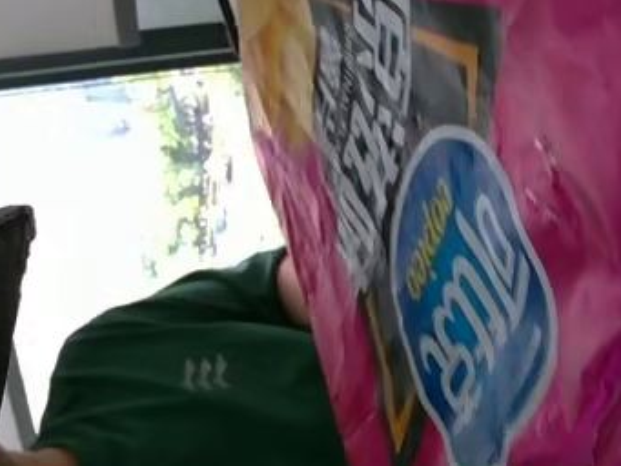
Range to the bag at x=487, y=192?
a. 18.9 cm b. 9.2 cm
b. 9.2 cm
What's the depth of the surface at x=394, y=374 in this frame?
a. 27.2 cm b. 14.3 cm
b. 14.3 cm
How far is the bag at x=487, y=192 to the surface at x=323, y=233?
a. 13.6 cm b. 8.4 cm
b. 8.4 cm
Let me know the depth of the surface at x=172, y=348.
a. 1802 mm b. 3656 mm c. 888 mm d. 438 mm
c. 888 mm
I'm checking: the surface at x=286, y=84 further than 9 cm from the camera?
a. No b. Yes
b. Yes
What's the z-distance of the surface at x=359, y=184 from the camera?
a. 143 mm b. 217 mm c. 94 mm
a. 143 mm
